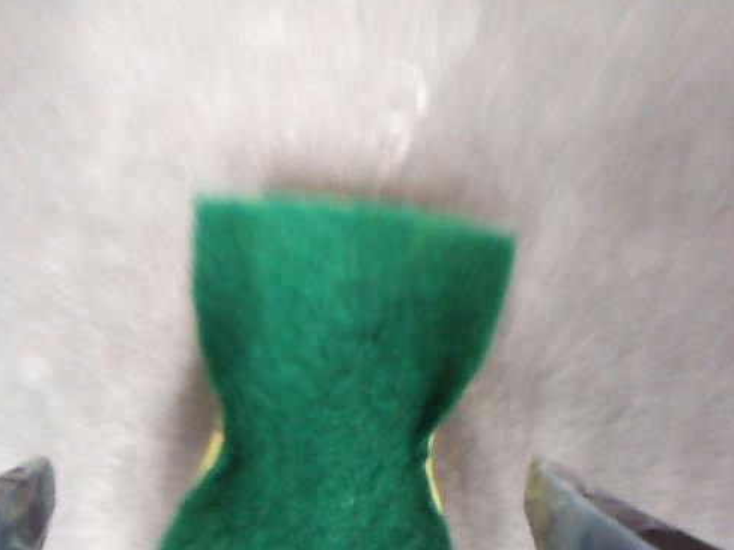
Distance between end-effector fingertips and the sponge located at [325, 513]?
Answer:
roughly 1.0 centimeters
